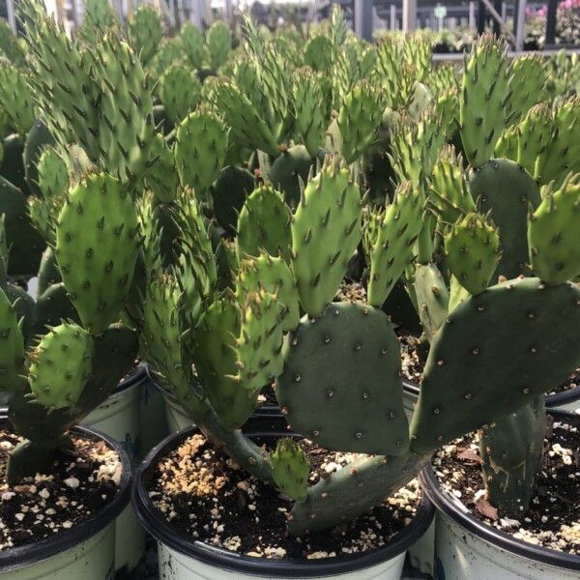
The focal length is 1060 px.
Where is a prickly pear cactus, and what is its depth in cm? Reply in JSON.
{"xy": [97, 249], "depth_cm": 63.1}
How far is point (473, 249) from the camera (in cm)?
58.3
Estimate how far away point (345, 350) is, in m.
0.598
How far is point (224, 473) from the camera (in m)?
0.747
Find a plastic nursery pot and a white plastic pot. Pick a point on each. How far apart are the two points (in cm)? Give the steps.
Plastic nursery pot: pixel (251, 567), depth ≈ 63.6 cm
White plastic pot: pixel (130, 441), depth ≈ 89.6 cm
Offset in the image plane ≈ 11.8 cm
Depth offset = 89.6 - 63.6 = 26.0 cm
Straight-line distance = sqrt(offset in the image plane^2 + depth offset^2) = sqrt(11.8^2 + 26.0^2) = 28.6 cm
